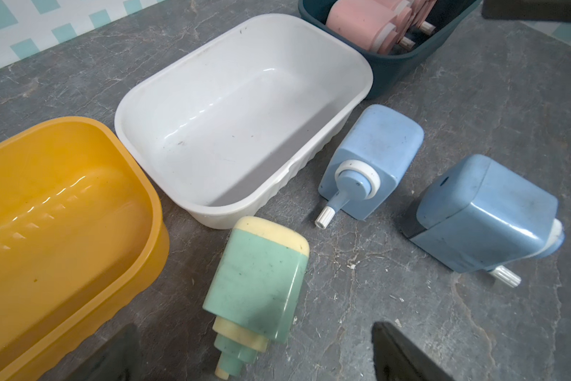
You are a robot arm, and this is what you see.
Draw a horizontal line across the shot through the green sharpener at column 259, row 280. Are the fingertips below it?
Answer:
Yes.
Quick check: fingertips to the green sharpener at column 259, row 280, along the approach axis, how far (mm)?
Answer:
That'd be 46 mm.
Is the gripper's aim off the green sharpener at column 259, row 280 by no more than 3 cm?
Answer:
Yes
